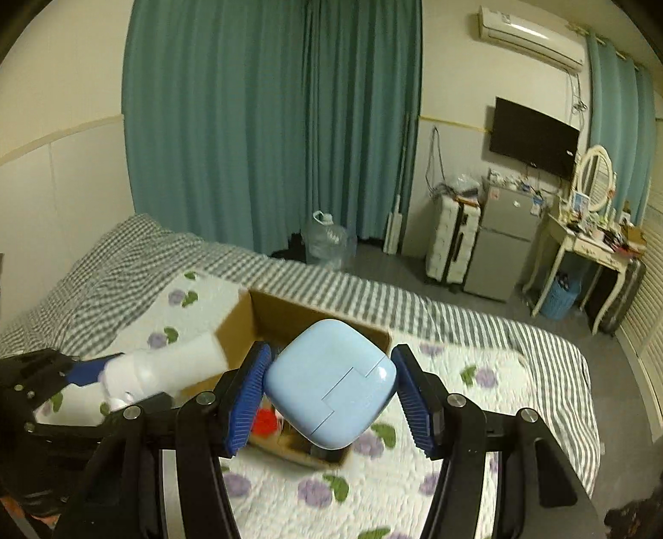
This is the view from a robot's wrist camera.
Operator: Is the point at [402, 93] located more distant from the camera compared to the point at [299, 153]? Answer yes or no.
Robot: no
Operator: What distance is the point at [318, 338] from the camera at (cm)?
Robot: 11
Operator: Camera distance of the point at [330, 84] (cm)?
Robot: 183
